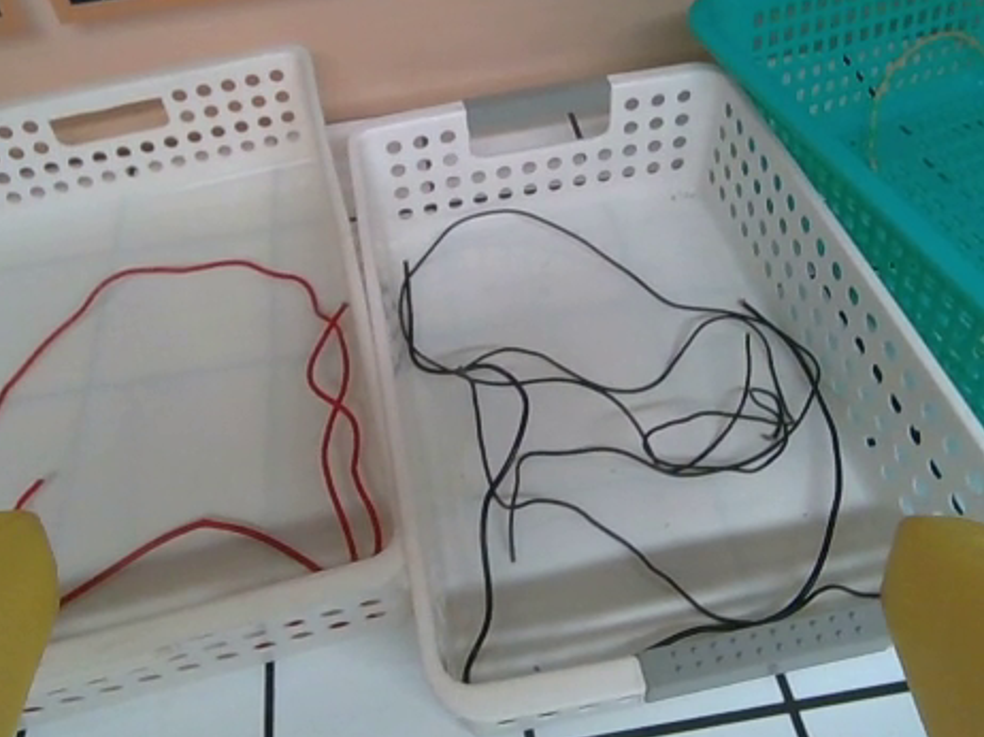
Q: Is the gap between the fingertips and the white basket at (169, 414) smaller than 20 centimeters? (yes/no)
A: no
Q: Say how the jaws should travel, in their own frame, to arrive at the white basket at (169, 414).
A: left: 14.9 centimeters / down: 19.2 centimeters / forward: 27.6 centimeters
